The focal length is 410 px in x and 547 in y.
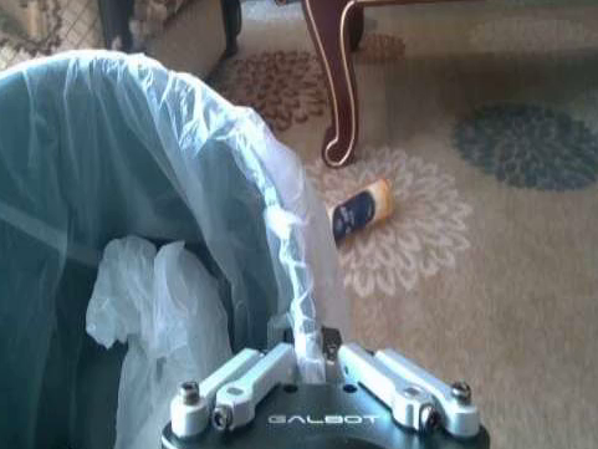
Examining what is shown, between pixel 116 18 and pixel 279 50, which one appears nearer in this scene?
pixel 116 18

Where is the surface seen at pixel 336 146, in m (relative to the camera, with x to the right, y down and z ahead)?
(0.091, -0.146, 0.993)

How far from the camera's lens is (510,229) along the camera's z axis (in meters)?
0.81

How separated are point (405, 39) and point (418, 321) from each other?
1124mm

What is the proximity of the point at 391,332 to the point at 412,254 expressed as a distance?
0.522 feet

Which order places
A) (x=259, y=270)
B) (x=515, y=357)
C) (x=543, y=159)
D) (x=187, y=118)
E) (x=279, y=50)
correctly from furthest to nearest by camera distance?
(x=279, y=50), (x=543, y=159), (x=515, y=357), (x=259, y=270), (x=187, y=118)

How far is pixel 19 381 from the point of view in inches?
9.60

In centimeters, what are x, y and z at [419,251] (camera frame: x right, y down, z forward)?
(23.6, 4.0, 79.7)

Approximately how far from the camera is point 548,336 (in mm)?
648

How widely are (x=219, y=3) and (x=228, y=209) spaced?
1.44m

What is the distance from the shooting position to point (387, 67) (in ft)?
4.61

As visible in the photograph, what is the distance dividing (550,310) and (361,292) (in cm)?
31.2

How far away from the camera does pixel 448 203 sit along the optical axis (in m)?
0.88

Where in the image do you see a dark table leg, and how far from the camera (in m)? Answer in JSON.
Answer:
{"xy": [337, 87], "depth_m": 0.932}

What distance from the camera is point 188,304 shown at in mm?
236

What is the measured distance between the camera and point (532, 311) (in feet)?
2.23

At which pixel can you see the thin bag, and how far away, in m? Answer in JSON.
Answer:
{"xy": [137, 224], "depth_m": 0.257}

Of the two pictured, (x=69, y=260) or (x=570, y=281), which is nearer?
(x=69, y=260)

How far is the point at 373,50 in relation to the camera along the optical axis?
1527 millimetres
